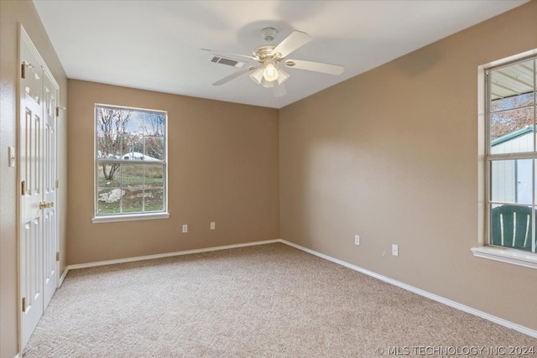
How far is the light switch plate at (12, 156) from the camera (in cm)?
172.5
